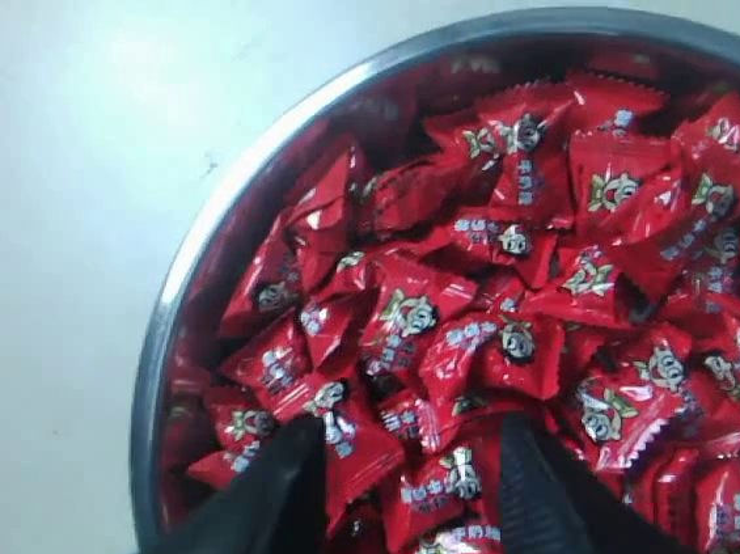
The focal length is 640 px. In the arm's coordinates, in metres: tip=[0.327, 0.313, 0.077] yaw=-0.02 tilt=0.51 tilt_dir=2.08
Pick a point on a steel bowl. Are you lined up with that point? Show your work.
Steel bowl: at (540, 42)
Spot straight below the gripper: (472, 418)
Error right in the picture ≈ 0.019 m
Error up in the picture ≈ 0.105 m
Picture right, in the arm's axes = (cos(yaw), sin(yaw)) = (cos(-0.02), sin(-0.02)) = (1.000, -0.020)
Picture up, in the arm's axes = (-sin(yaw), cos(yaw)) = (0.020, 1.000)
Move = error right × picture right + error up × picture up = 0.019 × (1.000, -0.020) + 0.105 × (0.020, 1.000) = (0.021, 0.105) m
Goal = tip + move = (0.327, 0.313) + (0.021, 0.105) = (0.348, 0.418) m
Distance to move = √(0.021² + 0.105²) = 0.107 m
Lined up (within 0.02 m)? 0.107 ≥ 0.02, so no
